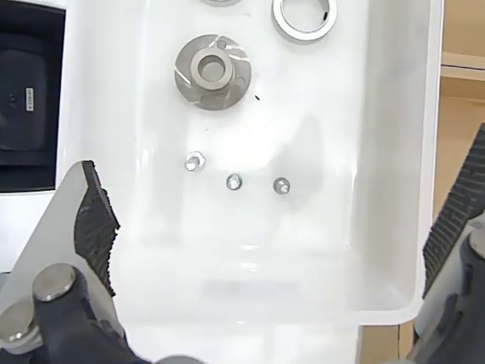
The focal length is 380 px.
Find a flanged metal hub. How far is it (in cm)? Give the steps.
Pixel: (214, 70)
Edge pixels: (174, 72), (251, 72)
Apparent size = 251 − 174 = 77 px
True size ≈ 5.5 cm
Depth = focal length × true size ÷ apparent size = 380 × 5.5 ÷ 77 = 27.1 cm
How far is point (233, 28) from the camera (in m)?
0.292
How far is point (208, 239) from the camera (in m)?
0.293
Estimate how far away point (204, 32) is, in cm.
28.9
